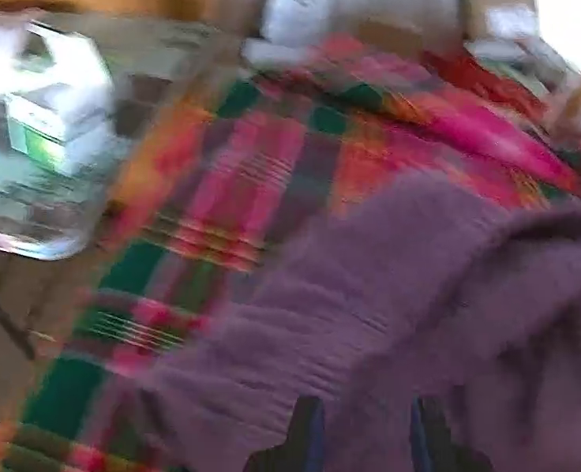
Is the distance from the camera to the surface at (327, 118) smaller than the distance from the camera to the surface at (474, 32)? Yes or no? Yes.
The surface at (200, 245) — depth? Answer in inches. Maybe 10.1 inches.
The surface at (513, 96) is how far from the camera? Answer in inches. 41.7 inches.
